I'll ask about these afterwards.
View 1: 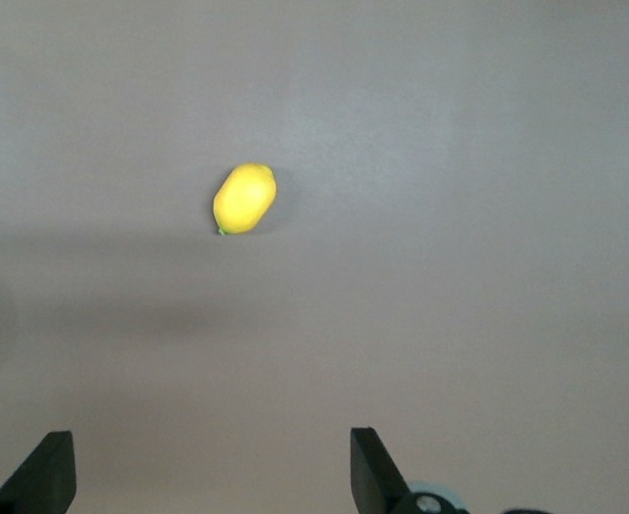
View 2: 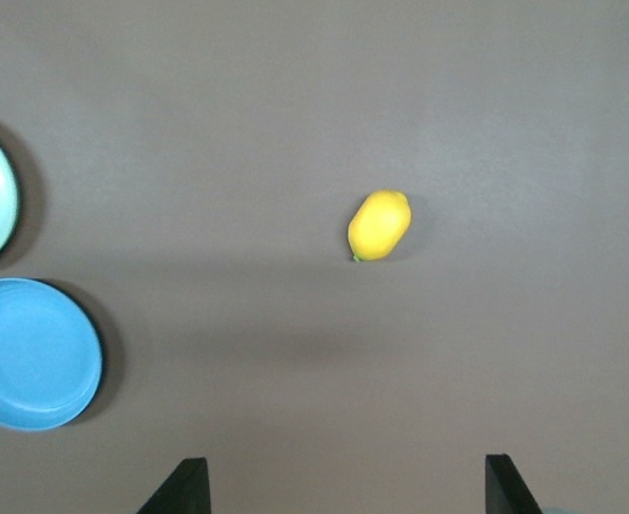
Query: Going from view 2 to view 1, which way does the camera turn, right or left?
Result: Right
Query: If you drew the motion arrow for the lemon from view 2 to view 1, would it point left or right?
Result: Left
